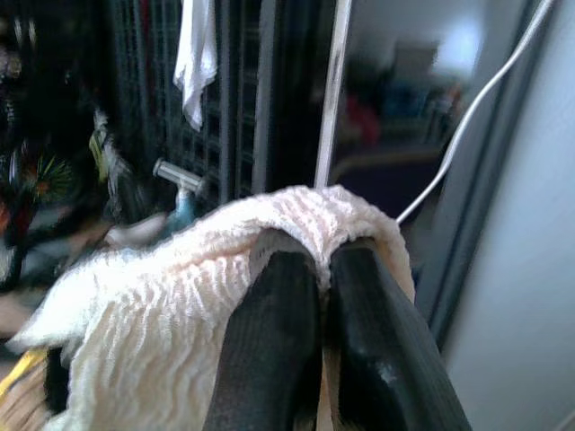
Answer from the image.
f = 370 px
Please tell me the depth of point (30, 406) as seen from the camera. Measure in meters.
0.201 m

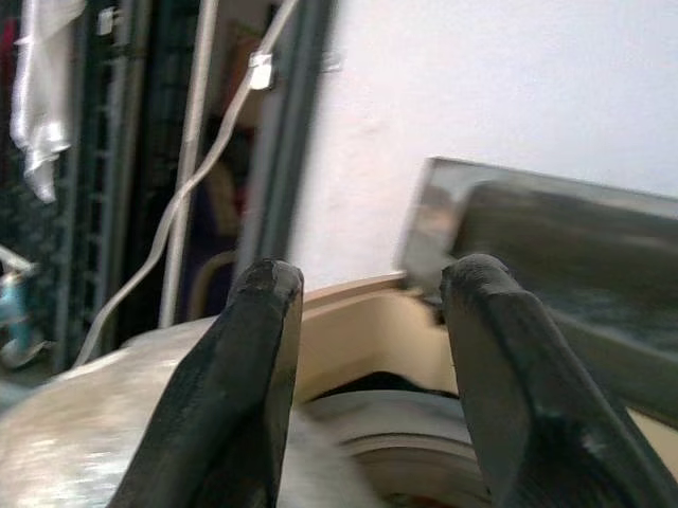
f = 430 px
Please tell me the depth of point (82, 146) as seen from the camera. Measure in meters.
1.298 m

